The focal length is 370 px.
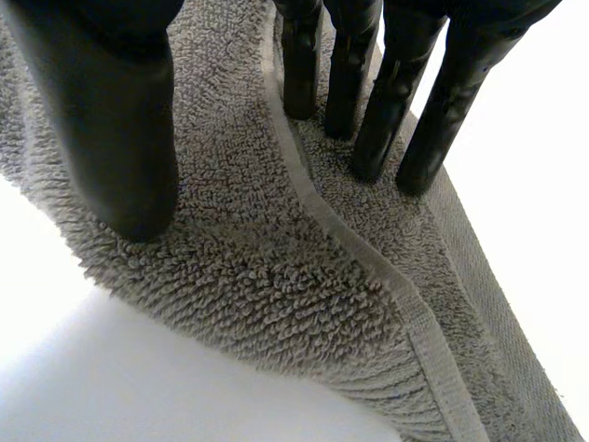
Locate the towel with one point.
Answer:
(276, 278)

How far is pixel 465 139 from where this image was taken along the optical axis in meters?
0.209

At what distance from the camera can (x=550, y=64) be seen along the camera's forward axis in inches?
10.29

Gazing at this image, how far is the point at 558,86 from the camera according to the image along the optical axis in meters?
0.251

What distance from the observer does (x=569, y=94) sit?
0.250 metres

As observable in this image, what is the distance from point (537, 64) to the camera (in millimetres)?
257

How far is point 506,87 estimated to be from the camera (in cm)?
23.7

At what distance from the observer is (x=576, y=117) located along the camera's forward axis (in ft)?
0.789

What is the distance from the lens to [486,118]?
0.219 m
